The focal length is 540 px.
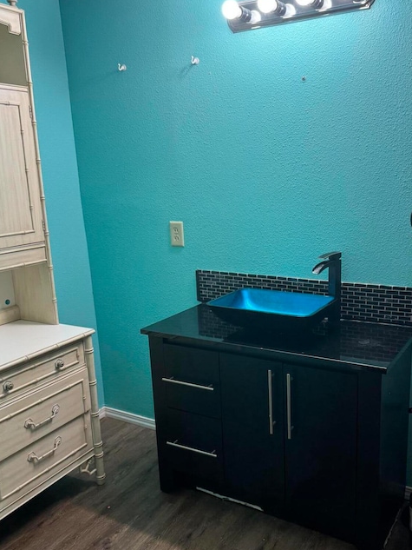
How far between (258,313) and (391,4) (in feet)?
3.87

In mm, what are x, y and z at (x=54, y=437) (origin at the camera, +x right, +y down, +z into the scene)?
(-622, 667, 2201)

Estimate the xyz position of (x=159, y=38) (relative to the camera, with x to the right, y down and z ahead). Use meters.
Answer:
(-0.21, -1.04, 2.46)

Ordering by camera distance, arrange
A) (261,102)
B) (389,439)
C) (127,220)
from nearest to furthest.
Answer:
(389,439), (261,102), (127,220)

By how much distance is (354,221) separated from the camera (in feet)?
6.94

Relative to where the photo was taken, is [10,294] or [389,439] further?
[10,294]

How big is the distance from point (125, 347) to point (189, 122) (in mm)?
1225

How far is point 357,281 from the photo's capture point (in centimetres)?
214

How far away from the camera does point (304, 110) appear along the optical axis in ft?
7.07

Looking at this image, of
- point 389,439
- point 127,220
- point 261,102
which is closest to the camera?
point 389,439

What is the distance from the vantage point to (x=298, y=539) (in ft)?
6.48

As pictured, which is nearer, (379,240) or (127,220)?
(379,240)

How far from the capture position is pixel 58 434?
2.22 m

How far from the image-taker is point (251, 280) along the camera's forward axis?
2411mm

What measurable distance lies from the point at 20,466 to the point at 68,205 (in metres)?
1.31

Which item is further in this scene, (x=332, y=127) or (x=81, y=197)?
(x=81, y=197)

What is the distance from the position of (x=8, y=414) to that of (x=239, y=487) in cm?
94

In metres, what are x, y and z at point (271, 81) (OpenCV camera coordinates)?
(0.27, -0.78, 2.21)

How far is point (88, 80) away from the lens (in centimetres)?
271

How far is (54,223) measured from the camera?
2720 millimetres

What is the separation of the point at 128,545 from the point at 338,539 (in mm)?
798

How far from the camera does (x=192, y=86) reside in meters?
2.42

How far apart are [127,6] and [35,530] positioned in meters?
2.29
